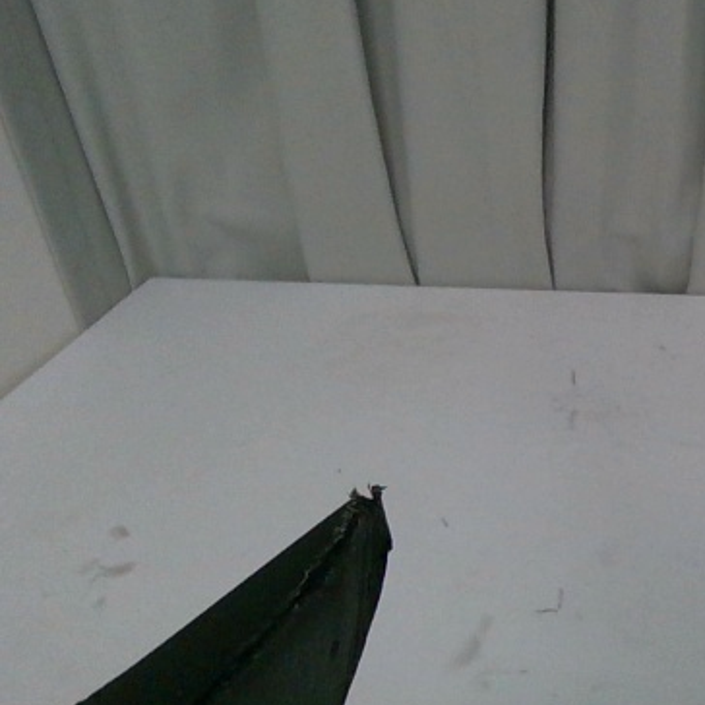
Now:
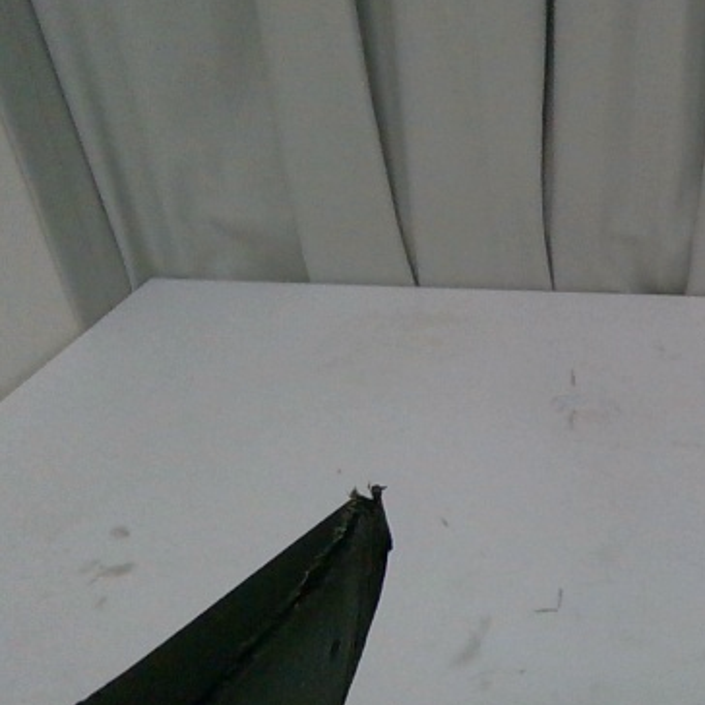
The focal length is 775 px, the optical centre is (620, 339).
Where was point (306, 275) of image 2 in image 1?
[307, 274]
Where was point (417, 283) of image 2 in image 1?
[417, 282]
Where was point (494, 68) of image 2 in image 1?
[495, 67]
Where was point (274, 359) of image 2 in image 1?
[274, 358]
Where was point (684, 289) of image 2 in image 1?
[685, 288]
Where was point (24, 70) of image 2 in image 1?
[23, 69]
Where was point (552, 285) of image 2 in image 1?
[553, 284]
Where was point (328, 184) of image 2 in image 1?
[328, 183]
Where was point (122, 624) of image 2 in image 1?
[122, 624]
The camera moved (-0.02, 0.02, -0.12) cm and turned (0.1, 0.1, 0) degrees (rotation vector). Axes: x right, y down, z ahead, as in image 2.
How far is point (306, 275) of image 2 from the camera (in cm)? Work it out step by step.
Same point in image 1: (307, 274)
Lens distortion: small
Without the rotation = (307, 274) rotated by (-0.1, -0.1, 0) degrees = (305, 275)
Disparity in x = 305 - 306 = -1 px, too small to triangulate
Estimated depth ≈ 68.1 cm
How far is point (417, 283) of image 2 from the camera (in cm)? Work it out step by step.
Same point in image 1: (417, 282)
Lens distortion: small
Without the rotation = (417, 282) rotated by (-0.1, -0.1, 0) degrees = (416, 283)
Disparity in x = 416 - 417 = -1 px, too small to triangulate
Estimated depth ≈ 68.6 cm
